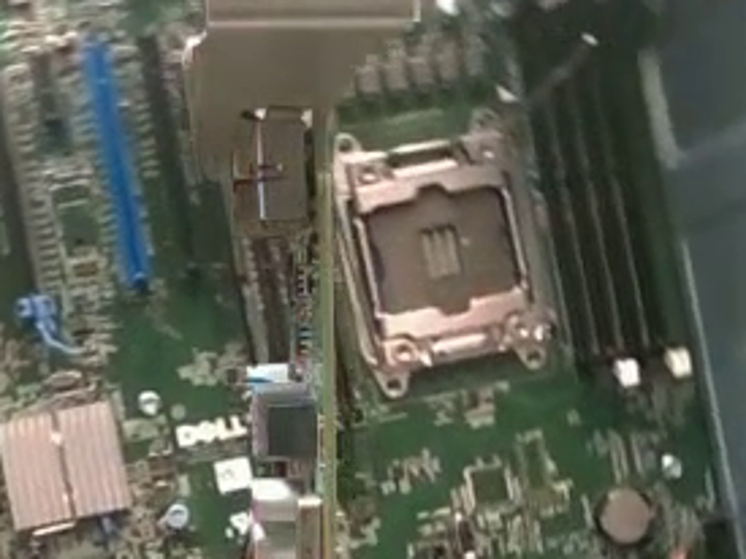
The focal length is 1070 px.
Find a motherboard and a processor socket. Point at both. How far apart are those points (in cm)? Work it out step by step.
Motherboard: pixel (66, 318), depth ≈ 40.4 cm
Processor socket: pixel (438, 223), depth ≈ 40.8 cm
Gap across the image ≈ 14.6 cm
Depth gap = 40.8 − 40.4 = 0.4 cm
Total distance = √(gap across the image² + depth gap²) = √(14.6² + 0.4²) = 14.6 cm
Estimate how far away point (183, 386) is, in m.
0.406
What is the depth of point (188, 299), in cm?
40.6
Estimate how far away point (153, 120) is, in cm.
40.4
